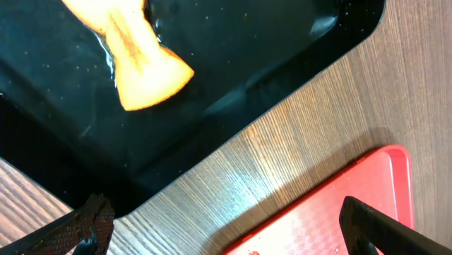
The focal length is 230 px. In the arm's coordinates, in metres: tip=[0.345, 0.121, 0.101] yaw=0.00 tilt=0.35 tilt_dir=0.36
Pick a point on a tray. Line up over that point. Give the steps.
Tray: at (88, 148)
Where the gripper would land: (183, 125)
Error right in the image ≈ -0.075 m
Error up in the image ≈ -0.013 m
Image right, in the arm's axes = (cos(yaw), sin(yaw)) = (cos(0.00), sin(0.00)) = (1.000, 0.000)
Image up, in the arm's axes = (-sin(yaw), cos(yaw)) = (0.000, 1.000)
Move = error right * image right + error up * image up = -0.075 * (1.000, 0.000) + (-0.013) * (0.000, 1.000) = (-0.075, -0.013) m
Goal = tip + move = (0.345, 0.121) + (-0.075, -0.013) = (0.270, 0.108) m
Distance to move = sqrt((-0.075)^2 + (-0.013)^2) = 0.076 m
Already lined up (within 0.02 m)? 0.076 >= 0.02, so no
